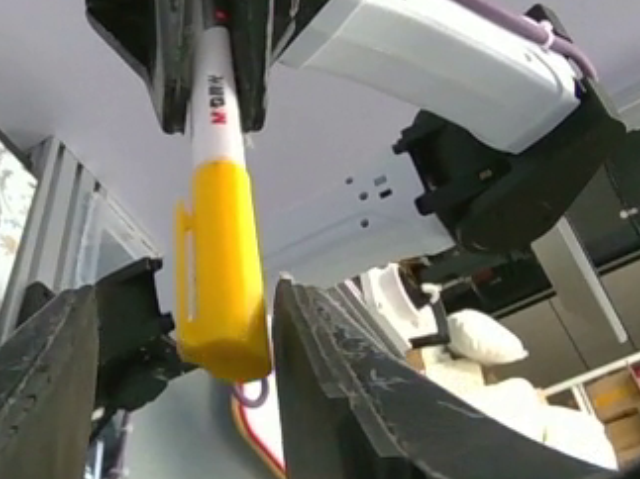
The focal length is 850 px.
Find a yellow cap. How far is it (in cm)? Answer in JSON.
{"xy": [220, 321], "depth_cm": 13.2}
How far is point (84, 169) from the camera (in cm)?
92.2
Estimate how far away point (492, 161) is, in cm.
49.9
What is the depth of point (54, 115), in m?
0.891
